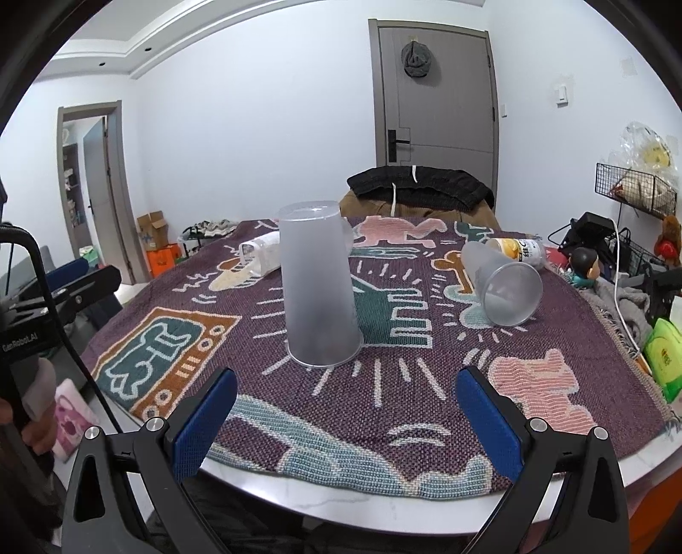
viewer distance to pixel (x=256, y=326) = 12.8 inches.
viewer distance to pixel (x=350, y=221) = 25.6 inches.
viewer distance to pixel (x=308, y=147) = 66.6 inches.
